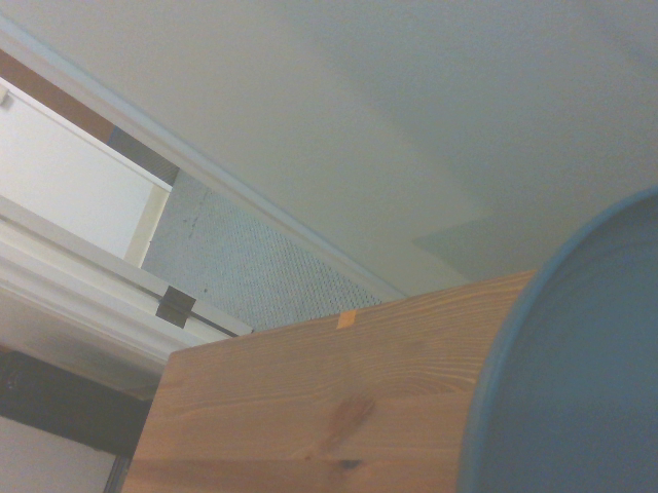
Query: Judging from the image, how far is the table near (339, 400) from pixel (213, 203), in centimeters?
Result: 268
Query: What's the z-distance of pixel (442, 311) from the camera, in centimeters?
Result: 48
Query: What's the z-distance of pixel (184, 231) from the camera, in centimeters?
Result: 322
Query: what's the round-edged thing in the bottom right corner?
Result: a blue rounded object, maybe a bowl
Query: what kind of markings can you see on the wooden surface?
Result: wood grain and dark knots
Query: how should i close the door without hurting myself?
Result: push it by its flat face and keep your fingers away from the hinge side.
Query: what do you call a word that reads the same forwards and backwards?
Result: a palindrome
